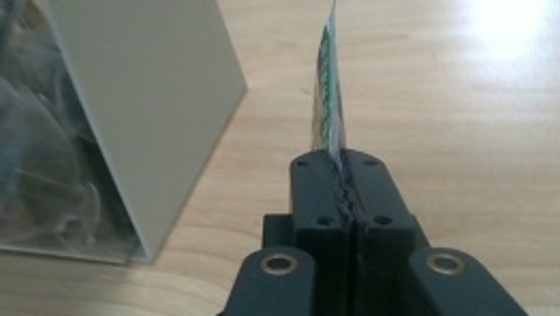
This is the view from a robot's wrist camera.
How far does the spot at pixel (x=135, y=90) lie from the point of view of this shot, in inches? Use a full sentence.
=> In camera coordinates, the spot at pixel (x=135, y=90) has a depth of 7.6 inches.
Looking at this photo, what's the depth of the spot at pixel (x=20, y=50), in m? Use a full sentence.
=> The camera sees the spot at pixel (x=20, y=50) at a depth of 0.153 meters.
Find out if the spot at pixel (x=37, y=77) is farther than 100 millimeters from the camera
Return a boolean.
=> True
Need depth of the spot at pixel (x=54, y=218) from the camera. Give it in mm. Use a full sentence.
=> The distance from the camera to the spot at pixel (x=54, y=218) is 171 millimeters.
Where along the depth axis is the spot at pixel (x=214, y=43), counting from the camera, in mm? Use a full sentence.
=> The spot at pixel (x=214, y=43) lies at roughly 251 millimeters from the camera.
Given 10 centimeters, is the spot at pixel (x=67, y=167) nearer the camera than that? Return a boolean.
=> False
